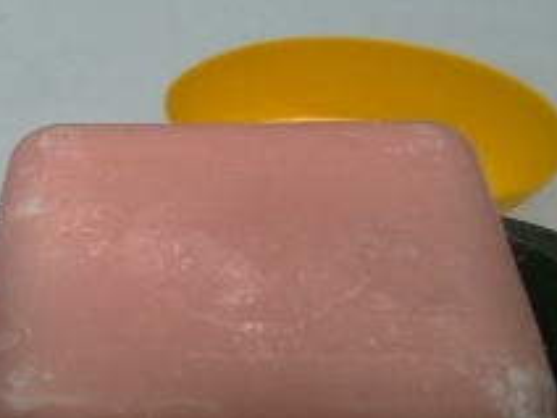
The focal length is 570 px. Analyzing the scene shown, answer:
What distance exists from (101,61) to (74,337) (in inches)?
10.53

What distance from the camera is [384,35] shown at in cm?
30.6

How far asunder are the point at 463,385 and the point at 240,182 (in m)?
0.04

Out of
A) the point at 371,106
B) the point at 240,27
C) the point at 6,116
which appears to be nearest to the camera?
the point at 371,106

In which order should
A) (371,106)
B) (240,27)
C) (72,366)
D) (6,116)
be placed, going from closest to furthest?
(72,366)
(371,106)
(6,116)
(240,27)

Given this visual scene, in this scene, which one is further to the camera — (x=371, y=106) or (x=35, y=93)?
(x=35, y=93)

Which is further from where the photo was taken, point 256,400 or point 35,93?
point 35,93

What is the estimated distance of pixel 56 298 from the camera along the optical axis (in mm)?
68

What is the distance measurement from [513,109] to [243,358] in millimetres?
167

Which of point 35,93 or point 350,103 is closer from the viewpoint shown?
point 350,103

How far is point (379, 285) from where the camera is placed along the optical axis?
0.07m

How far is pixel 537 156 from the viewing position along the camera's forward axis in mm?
193

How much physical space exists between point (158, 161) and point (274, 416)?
3.8 centimetres

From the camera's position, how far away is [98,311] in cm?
6.7

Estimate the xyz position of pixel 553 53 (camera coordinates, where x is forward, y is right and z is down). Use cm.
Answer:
(29.3, 12.8, -7.3)

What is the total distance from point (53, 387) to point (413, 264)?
1.83 inches

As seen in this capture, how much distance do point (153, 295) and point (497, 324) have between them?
0.04 metres

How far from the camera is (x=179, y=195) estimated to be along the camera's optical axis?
0.08 meters

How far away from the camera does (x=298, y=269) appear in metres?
0.07

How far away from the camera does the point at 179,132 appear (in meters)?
0.08

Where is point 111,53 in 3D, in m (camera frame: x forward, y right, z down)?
(0.308, -0.092, -0.086)

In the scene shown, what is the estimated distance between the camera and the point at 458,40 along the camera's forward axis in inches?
11.86

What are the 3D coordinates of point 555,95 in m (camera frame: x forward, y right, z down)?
(0.275, 0.121, -0.050)
